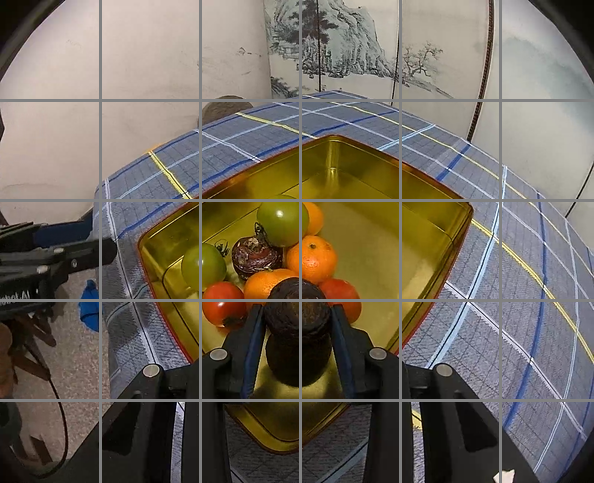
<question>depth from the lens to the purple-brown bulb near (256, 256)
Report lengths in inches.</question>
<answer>6.4</answer>
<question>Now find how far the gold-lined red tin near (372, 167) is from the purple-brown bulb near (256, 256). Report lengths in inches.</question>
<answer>6.3</answer>
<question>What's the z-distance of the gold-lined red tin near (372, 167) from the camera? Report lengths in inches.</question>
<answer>9.0</answer>
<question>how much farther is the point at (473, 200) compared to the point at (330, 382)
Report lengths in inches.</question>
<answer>4.4</answer>
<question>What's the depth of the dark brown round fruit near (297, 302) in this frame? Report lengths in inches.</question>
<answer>4.3</answer>
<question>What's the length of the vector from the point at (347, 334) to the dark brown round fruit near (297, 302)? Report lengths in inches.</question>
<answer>1.2</answer>
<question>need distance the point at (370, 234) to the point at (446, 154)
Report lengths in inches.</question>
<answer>11.2</answer>
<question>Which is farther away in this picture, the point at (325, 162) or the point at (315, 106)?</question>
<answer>point at (315, 106)</answer>
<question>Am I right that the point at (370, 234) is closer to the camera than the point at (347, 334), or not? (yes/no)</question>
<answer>no</answer>
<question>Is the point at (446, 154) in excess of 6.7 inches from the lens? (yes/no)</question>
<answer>yes</answer>
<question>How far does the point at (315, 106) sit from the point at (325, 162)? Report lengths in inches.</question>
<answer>12.1</answer>
